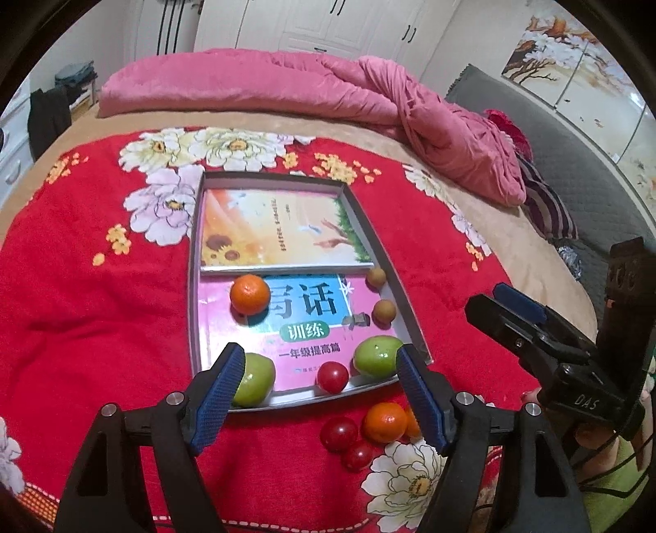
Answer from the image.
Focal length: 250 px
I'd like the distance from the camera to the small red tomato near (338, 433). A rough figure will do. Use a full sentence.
Measured from the camera, the small red tomato near (338, 433) is 19 cm away.

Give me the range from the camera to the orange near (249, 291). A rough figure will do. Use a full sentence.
From where the picture was taken, the orange near (249, 291) is about 22 cm away.

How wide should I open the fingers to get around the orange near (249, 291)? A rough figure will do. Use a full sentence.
The real width of the orange near (249, 291) is roughly 4 cm.

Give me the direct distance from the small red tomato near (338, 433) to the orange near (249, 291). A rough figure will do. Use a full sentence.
The small red tomato near (338, 433) and the orange near (249, 291) are 15 cm apart.

